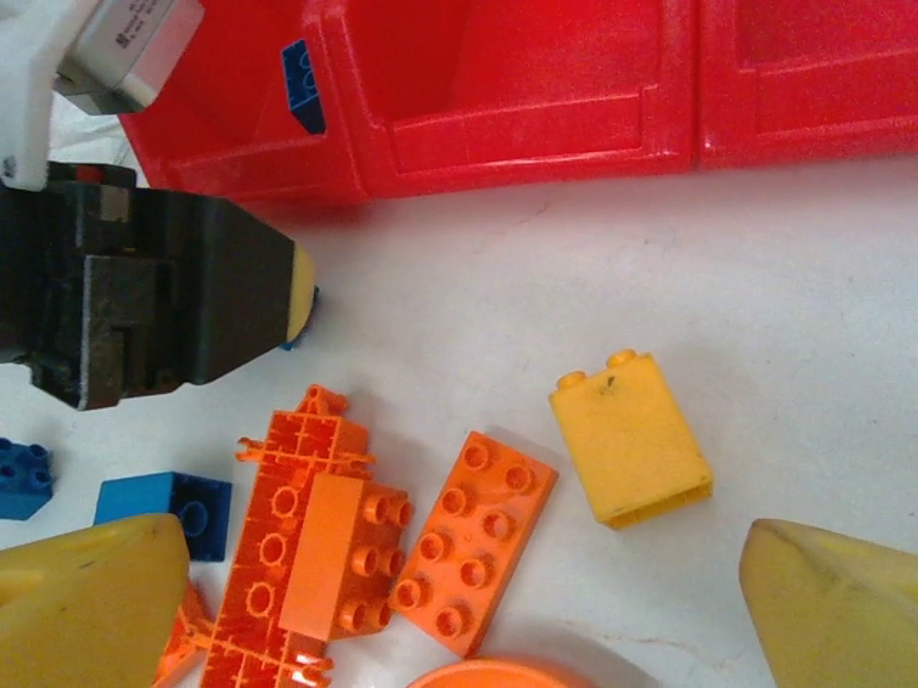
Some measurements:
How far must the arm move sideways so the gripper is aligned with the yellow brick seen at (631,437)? Right by 4.5 cm
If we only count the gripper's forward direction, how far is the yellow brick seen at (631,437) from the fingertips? 5.5 cm
